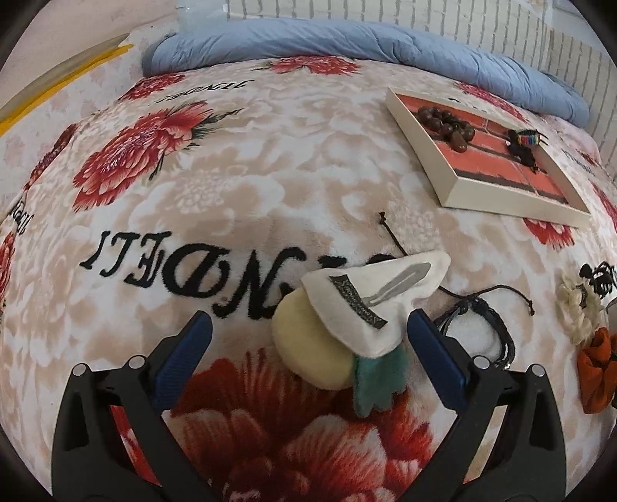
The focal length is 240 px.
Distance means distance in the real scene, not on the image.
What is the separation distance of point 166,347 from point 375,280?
0.111 metres

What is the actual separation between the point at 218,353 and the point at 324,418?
68mm

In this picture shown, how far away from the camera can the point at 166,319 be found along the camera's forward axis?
12.8cm

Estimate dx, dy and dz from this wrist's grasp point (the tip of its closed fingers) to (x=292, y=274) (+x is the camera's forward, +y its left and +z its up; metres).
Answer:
(0.020, 0.010, 0.016)

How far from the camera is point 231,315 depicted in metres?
0.134

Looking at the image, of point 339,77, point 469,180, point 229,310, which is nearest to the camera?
point 229,310

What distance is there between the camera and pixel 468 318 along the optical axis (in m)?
0.129

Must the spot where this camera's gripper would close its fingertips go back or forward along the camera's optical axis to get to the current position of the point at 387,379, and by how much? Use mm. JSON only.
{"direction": "back", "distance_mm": 41}

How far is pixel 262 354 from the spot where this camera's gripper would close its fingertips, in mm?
37

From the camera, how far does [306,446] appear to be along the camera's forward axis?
0.283 feet

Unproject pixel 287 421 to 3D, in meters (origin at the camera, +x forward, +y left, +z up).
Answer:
(0.095, 0.010, -0.088)

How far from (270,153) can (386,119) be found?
0.581 ft

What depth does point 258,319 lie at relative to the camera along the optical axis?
0.437ft

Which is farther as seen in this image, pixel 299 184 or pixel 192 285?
pixel 299 184

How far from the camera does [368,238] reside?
167mm

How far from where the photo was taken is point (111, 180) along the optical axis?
0.226m

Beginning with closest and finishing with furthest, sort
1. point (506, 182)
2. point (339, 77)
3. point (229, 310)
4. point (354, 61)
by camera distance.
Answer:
point (229, 310) < point (506, 182) < point (339, 77) < point (354, 61)

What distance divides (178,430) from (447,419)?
15.0cm

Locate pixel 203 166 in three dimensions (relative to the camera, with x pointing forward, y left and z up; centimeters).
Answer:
(22.0, 10.9, 8.2)

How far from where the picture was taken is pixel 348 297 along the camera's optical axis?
0.341 ft

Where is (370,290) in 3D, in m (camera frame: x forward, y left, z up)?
(0.125, -0.033, -0.024)

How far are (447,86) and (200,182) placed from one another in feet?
2.218

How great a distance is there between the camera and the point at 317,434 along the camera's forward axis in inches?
3.57

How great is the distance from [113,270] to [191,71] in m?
0.857

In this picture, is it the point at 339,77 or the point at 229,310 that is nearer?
the point at 229,310

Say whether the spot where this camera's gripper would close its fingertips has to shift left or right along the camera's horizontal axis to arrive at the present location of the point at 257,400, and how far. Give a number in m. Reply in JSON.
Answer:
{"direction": "left", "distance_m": 0.026}

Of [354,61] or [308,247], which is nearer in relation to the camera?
[308,247]
